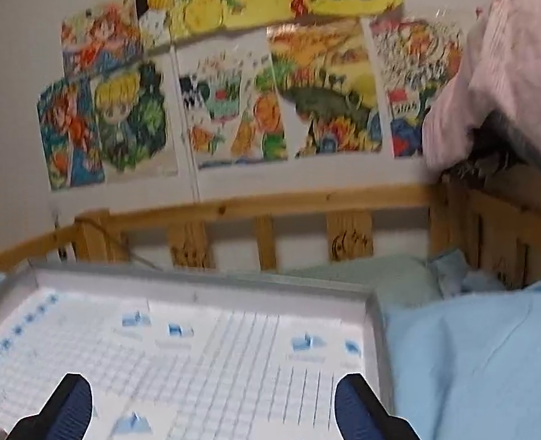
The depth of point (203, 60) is thirty-nine inches.
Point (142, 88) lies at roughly forty-one inches from the camera.
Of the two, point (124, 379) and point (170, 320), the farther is point (170, 320).
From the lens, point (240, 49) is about thirty-eight inches away.
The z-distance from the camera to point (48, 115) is forty-four inches.
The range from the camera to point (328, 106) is thirty-eight inches.
